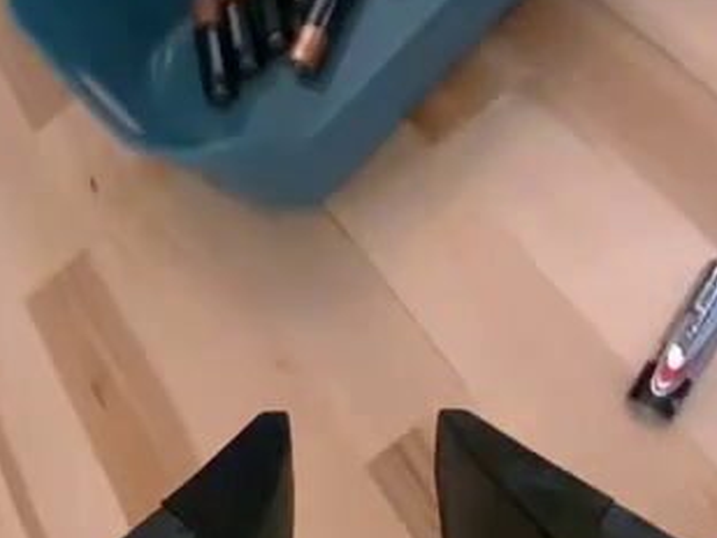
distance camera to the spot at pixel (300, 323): 0.280 m.
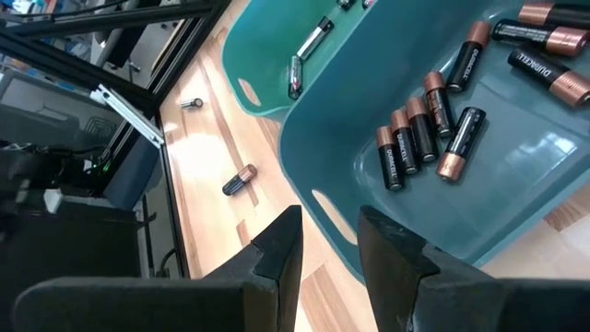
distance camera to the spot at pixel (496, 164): 0.185 m.
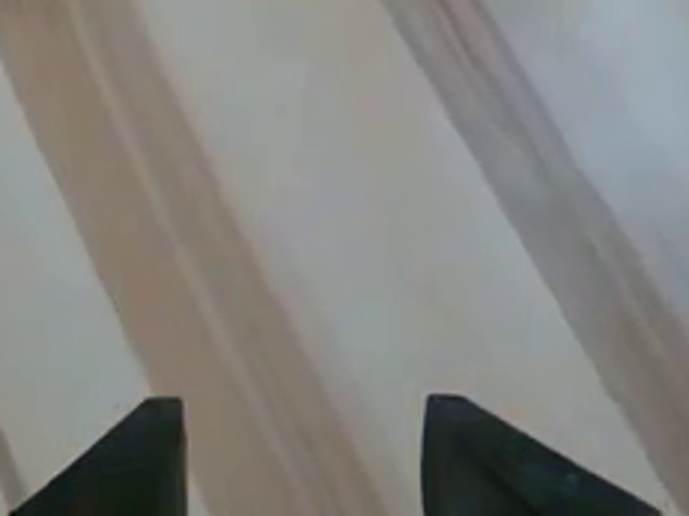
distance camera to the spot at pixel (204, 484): 0.218 m.
